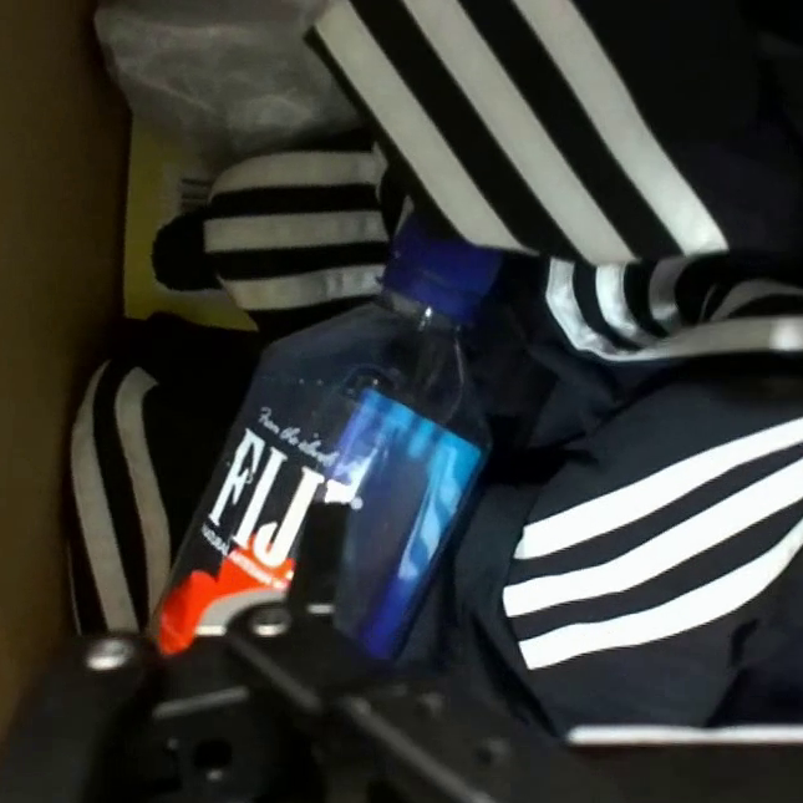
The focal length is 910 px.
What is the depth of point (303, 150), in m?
0.275
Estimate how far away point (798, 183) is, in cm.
23.0
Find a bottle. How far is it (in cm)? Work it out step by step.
Pixel: (361, 433)
Edges: (240, 412), (461, 507)
Apparent size = √((461 - 240)² + (507 - 412)²) = 241 px
True size ≈ 7.0 cm
Distance from the camera = focal length · true size / apparent size = 910 · 7.0 / 241 = 26.4 cm
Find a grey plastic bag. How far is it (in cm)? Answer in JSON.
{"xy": [223, 79], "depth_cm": 26.7}
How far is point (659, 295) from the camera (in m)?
0.299
